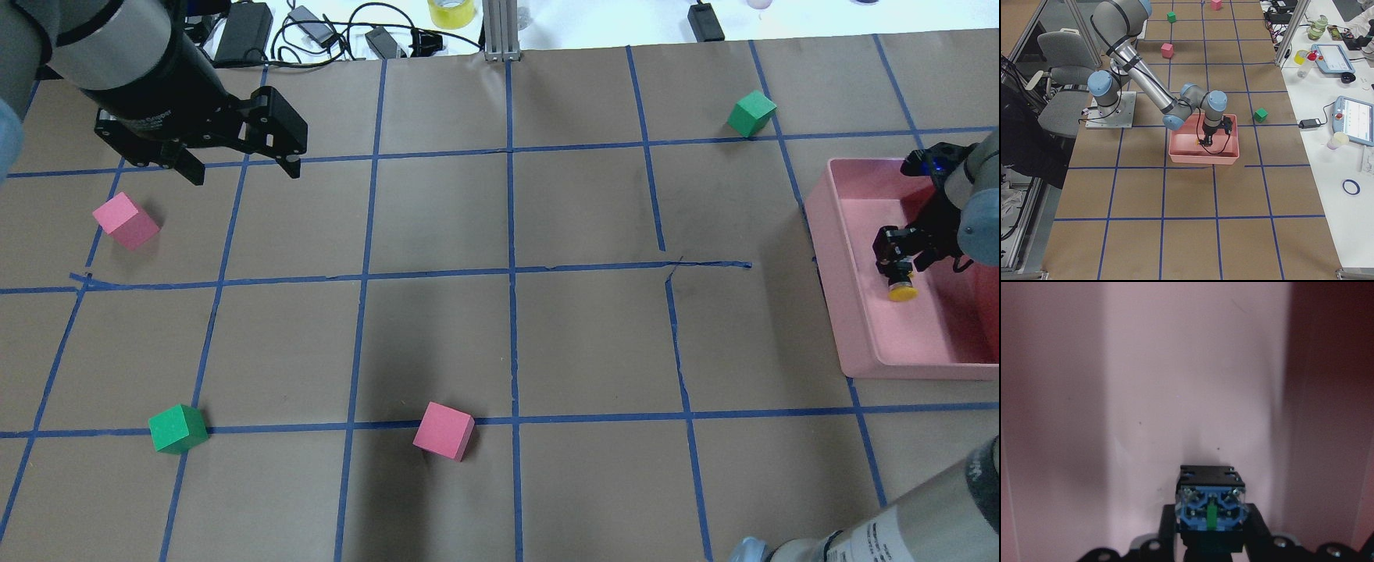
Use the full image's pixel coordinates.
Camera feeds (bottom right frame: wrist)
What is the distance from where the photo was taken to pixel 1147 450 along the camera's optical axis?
156 millimetres

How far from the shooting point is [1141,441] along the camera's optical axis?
0.15 metres

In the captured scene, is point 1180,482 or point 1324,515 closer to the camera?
point 1180,482

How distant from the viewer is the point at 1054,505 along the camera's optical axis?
0.16m

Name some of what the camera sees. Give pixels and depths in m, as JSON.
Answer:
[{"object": "bin floor", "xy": [1177, 369], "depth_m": 0.147}]

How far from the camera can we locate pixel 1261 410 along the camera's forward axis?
0.512 ft

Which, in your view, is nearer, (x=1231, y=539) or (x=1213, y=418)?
(x=1231, y=539)

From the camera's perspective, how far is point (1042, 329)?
135 mm

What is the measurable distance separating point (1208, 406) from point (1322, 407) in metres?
0.07

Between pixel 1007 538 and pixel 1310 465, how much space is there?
0.612ft

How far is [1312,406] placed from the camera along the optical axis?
158 millimetres

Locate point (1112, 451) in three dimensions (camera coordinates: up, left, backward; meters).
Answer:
(-0.016, 0.043, -0.154)

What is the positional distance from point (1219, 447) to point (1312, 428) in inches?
2.23

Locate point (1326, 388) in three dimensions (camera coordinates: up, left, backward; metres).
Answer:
(0.020, -0.079, -0.156)

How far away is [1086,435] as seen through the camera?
0.15 meters

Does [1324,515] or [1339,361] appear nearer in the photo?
[1339,361]

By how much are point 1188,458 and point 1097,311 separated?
3.66 inches

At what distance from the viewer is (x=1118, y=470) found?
15.7 cm
